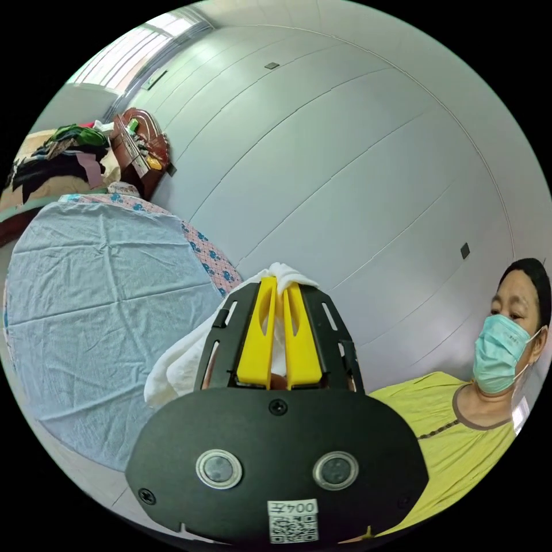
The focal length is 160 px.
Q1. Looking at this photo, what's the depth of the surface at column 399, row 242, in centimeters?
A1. The distance from the camera to the surface at column 399, row 242 is 116.3 centimeters.

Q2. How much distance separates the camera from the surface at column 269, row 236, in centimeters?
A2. Along the camera's viewing axis, the surface at column 269, row 236 is 137.7 centimeters out.

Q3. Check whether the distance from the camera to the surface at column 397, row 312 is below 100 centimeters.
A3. no

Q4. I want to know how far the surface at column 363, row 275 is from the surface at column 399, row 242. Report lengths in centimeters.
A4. Measured point to point, the surface at column 363, row 275 and the surface at column 399, row 242 are 45.5 centimeters apart.

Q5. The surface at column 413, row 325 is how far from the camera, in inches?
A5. The surface at column 413, row 325 has a depth from the camera of 52.9 inches.

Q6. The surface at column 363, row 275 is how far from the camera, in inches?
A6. The distance between the lens and the surface at column 363, row 275 is 52.2 inches.

